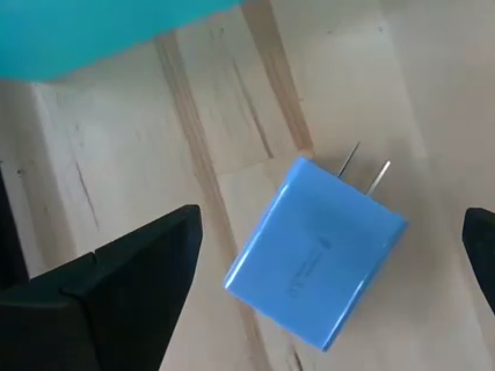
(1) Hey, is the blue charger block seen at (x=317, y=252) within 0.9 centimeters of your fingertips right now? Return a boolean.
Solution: False
